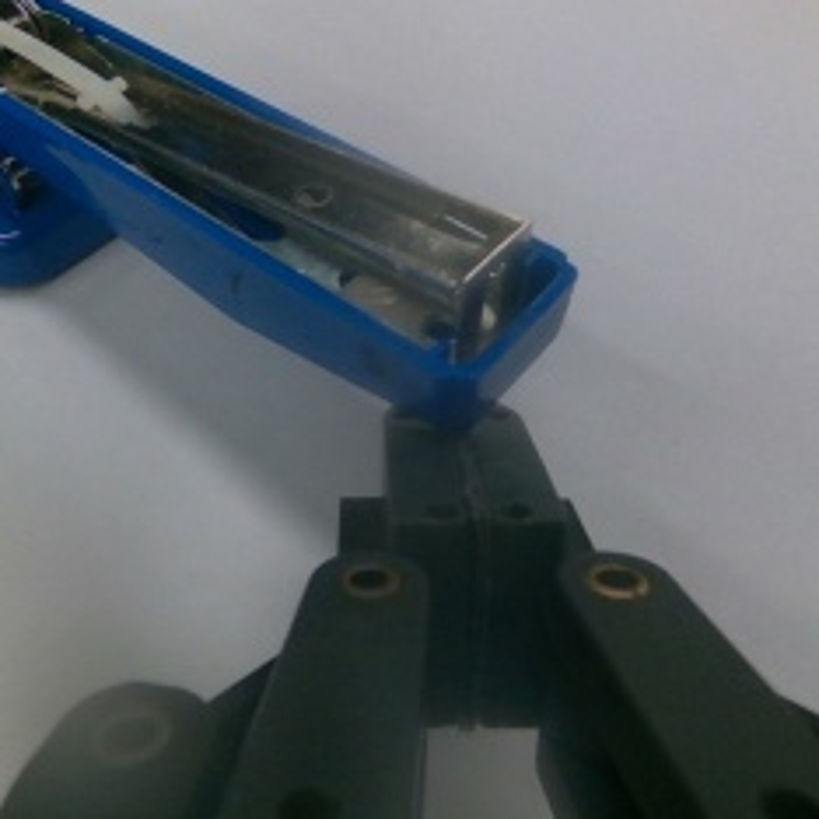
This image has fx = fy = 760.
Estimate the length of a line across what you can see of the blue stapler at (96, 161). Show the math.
True size ≈ 4.4 cm
Endpoints: (39, 282), (149, 51)
Size in pixels = √((149 − 39)² + (282 − 51)²) = 256 px
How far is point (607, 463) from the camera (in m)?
0.128
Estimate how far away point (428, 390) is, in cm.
8.1
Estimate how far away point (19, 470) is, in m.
0.118
